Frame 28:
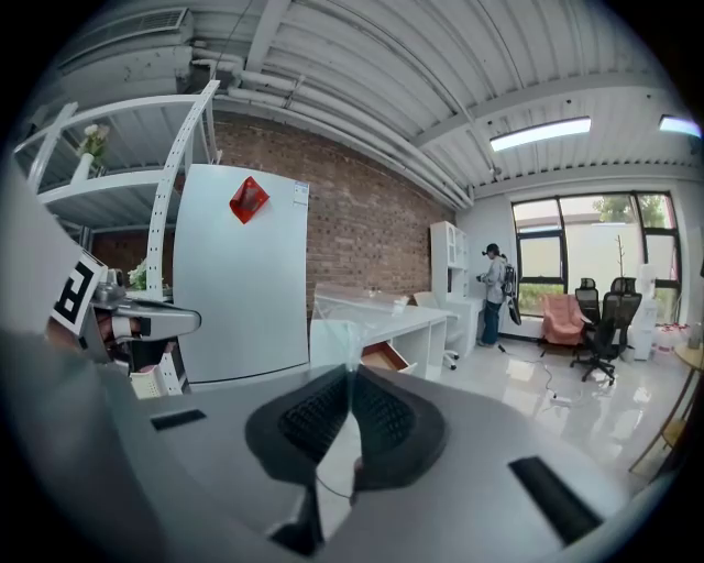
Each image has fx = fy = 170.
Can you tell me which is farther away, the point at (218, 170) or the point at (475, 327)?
point at (475, 327)

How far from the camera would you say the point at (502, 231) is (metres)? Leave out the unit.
2.46

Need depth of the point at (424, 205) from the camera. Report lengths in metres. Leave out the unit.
2.40

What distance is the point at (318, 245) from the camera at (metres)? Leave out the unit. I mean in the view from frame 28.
1.38

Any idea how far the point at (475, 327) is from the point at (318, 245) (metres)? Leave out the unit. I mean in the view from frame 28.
2.43

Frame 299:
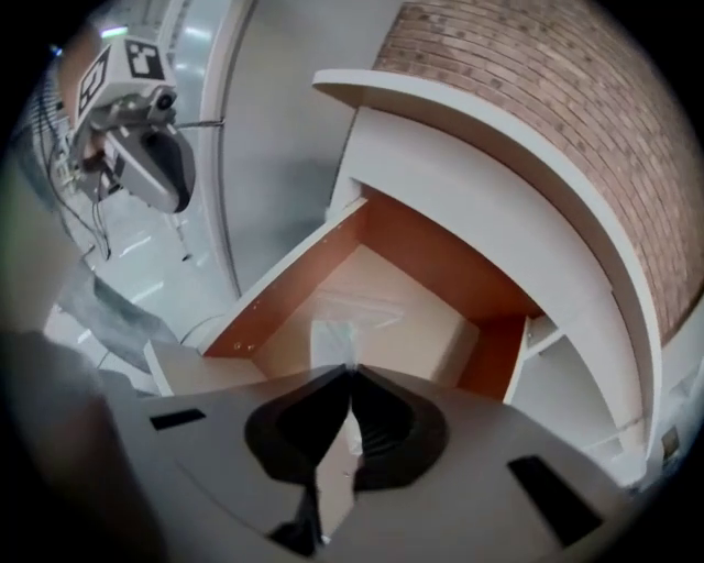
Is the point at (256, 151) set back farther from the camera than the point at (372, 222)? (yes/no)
Yes

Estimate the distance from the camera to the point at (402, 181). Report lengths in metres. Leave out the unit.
0.14

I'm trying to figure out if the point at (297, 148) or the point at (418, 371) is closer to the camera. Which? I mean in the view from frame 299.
point at (418, 371)

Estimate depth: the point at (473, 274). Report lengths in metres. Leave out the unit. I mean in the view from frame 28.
2.91

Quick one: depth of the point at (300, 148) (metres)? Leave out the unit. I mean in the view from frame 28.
1.23

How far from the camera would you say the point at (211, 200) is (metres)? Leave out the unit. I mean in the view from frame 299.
0.27

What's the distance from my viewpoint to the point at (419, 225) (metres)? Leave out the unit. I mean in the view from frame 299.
0.21

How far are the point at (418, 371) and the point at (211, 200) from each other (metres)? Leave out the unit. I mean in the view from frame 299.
0.52

